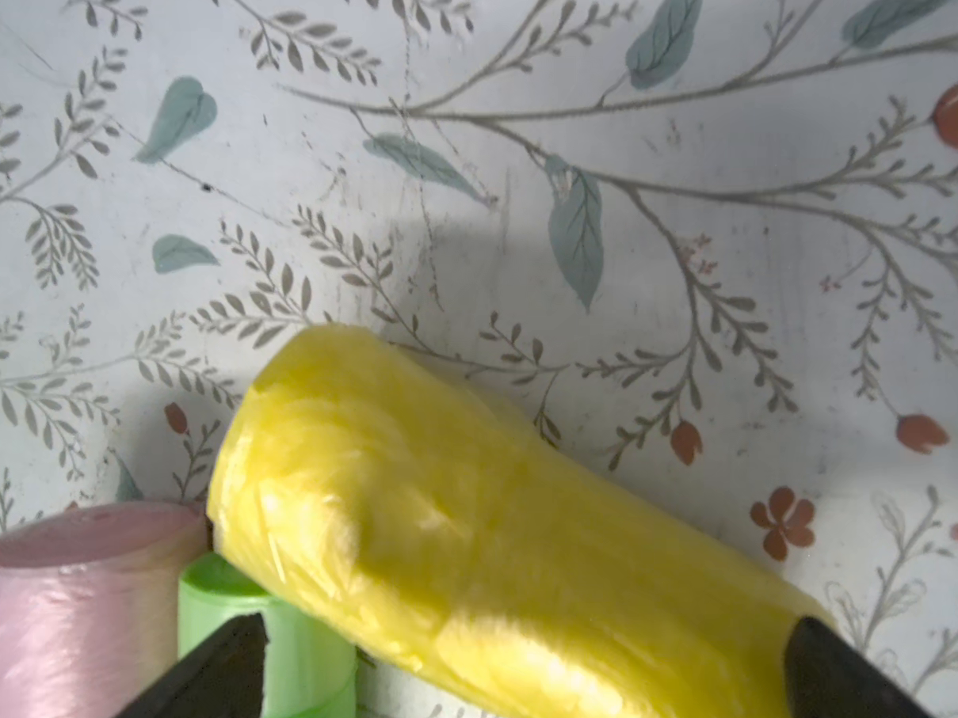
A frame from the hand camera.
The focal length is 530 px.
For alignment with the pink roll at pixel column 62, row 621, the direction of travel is left.
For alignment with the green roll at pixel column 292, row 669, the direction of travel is left.
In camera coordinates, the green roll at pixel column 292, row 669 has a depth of 4.9 in.
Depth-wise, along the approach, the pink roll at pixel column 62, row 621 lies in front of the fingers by 0.7 in.
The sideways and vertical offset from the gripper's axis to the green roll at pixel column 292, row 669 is 2.2 in to the left and 1.2 in down.
